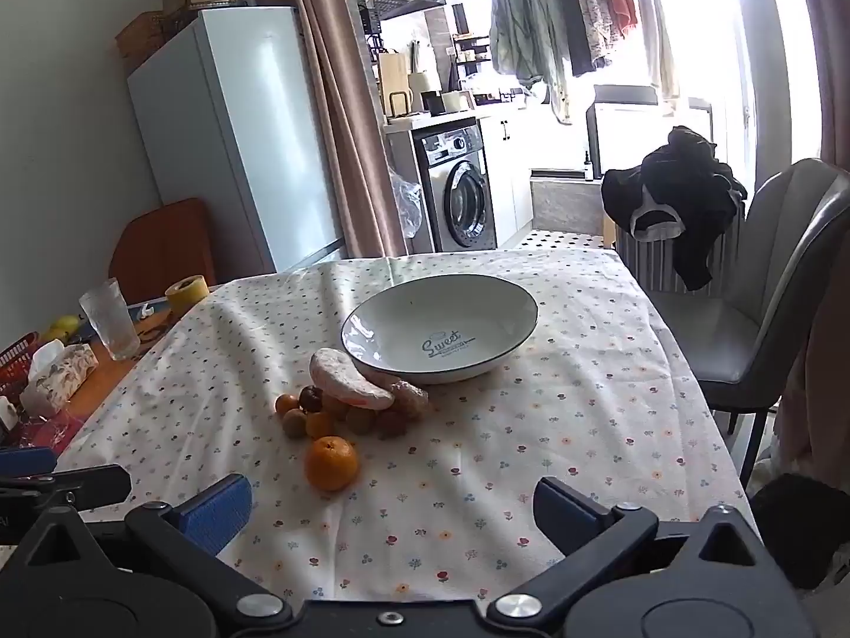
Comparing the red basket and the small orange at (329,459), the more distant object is the red basket.
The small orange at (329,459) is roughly 4.0 centimeters across.
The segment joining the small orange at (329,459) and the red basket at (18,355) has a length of 75.7 centimeters.
